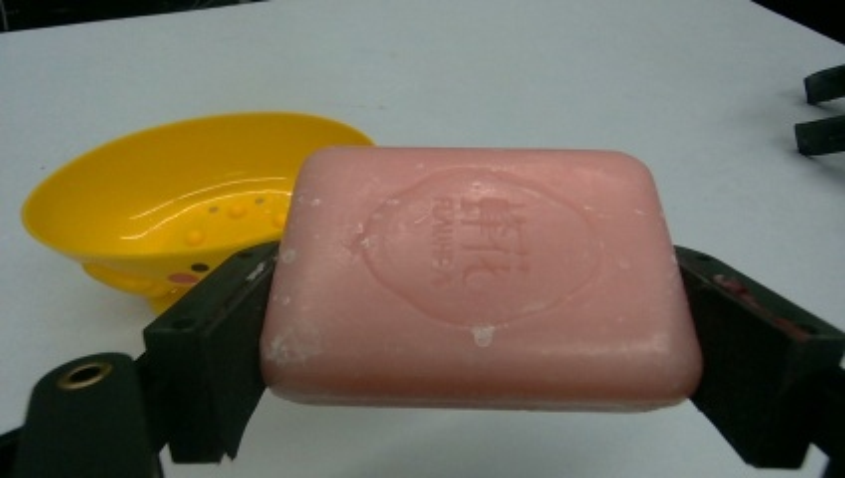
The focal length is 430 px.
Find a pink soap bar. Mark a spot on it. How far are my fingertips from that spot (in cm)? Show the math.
Where the fingertips would meet: pixel (459, 267), depth ≈ 11.4 cm
Pink soap bar: pixel (479, 287), depth ≈ 7.5 cm
Ahead = object depth - fingertip depth = 7.5 - 11.4 = -3.9 cm
Right of the fingertips ≈ 0.0 cm
Down from the fingertips ≈ 0.1 cm
Distance = sqrt(ahead^2 + right^2 + down^2) = sqrt((-3.9)^2 + 0.0^2 + 0.1^2) = 3.9 cm
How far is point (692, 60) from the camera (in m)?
0.374
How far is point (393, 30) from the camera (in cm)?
36.2
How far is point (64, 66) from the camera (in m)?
0.296
